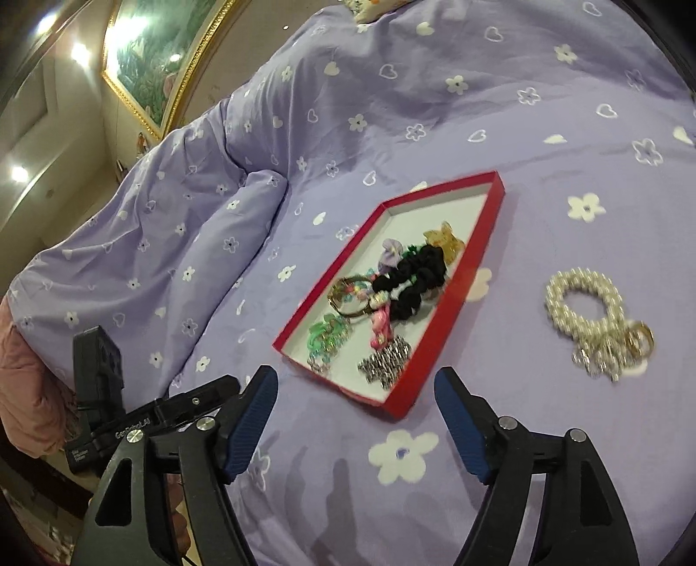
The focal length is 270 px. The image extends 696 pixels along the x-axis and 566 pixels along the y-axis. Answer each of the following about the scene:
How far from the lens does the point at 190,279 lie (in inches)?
24.00

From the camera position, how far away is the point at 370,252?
1.260ft

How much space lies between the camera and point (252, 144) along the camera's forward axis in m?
0.726

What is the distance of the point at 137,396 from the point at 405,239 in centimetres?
70.6

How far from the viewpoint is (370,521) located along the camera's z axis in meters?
0.114

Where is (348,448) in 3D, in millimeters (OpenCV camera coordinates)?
(-4, 103, 165)

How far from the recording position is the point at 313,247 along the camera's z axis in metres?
0.507

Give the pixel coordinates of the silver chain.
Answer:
[385, 362]

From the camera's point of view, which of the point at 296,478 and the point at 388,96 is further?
the point at 388,96

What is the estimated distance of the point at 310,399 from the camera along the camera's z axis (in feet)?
0.775

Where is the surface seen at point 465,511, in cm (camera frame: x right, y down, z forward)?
(5.6, 10.6, 9.4)

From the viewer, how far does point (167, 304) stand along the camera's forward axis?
2.061 ft

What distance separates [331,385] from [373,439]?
0.073 metres

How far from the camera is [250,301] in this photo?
536 millimetres

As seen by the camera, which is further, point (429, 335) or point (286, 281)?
point (286, 281)

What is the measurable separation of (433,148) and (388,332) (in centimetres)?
37.5

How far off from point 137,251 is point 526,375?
94.0cm

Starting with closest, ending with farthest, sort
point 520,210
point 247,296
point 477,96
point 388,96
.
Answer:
point 520,210 → point 477,96 → point 388,96 → point 247,296
